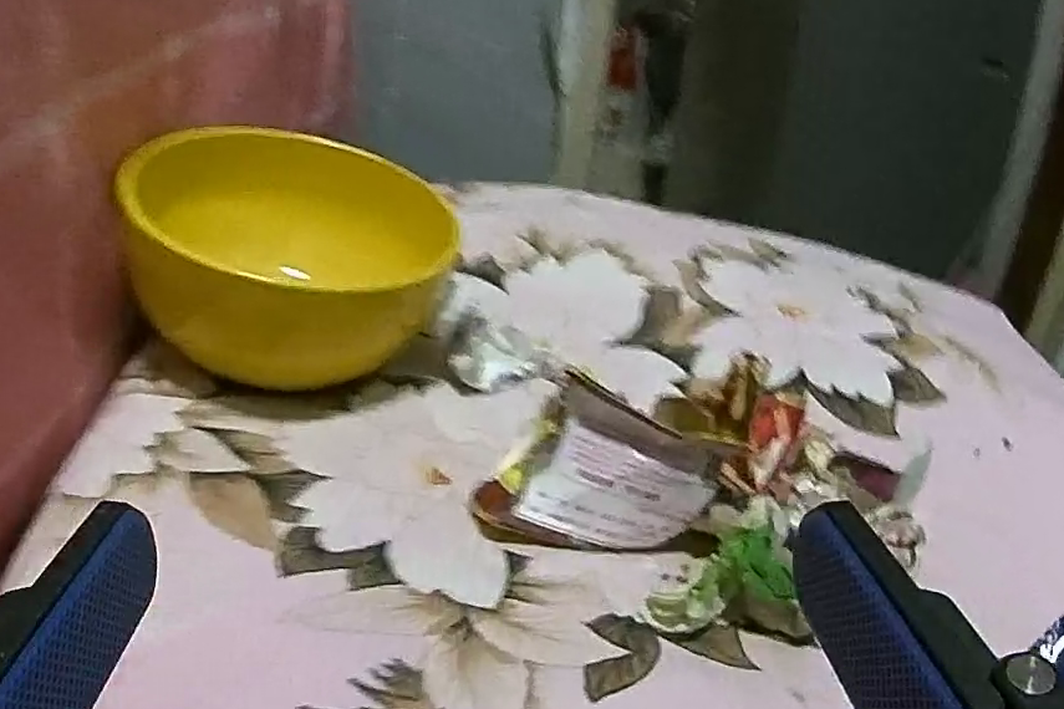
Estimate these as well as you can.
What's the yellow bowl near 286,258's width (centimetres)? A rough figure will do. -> 12 cm
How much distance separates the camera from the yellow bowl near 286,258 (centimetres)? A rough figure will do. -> 36 cm
